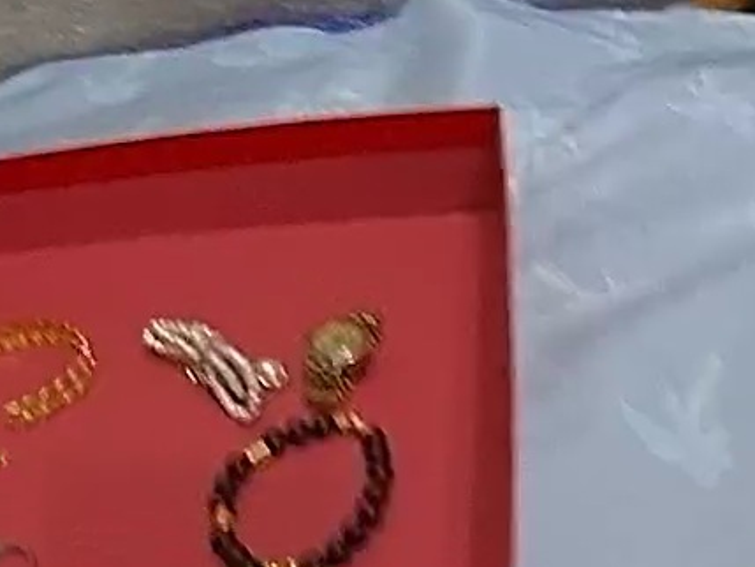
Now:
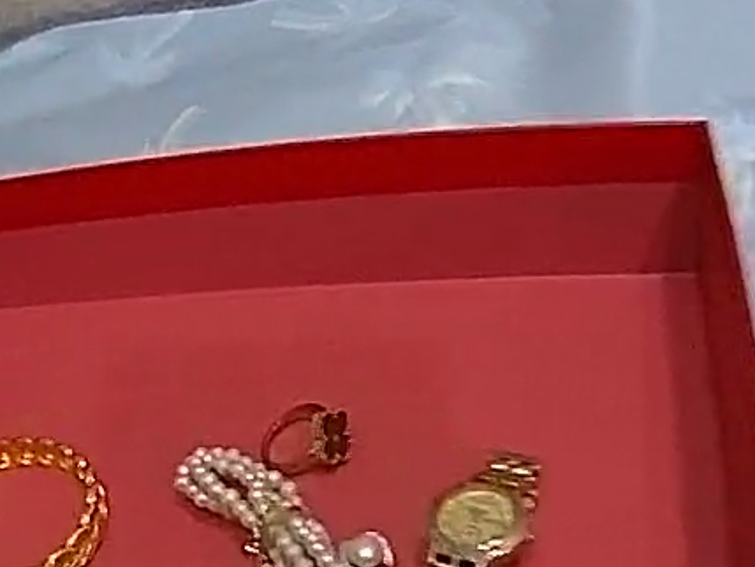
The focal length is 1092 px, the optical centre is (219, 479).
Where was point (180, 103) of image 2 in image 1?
[144, 115]
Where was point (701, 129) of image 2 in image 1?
[494, 112]
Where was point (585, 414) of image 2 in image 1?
[415, 294]
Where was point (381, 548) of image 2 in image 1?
[277, 368]
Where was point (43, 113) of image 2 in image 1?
[40, 124]
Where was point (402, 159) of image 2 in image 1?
[296, 137]
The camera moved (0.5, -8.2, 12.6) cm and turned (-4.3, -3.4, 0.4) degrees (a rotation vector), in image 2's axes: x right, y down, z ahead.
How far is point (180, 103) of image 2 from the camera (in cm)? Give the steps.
Same point in image 1: (144, 115)
Lens distortion: too large to triangulate
Depth by eye ≈ 37.0 cm
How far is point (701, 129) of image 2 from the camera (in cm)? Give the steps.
Same point in image 1: (494, 112)
Lens distortion: too large to triangulate
Depth by eye ≈ 24.5 cm
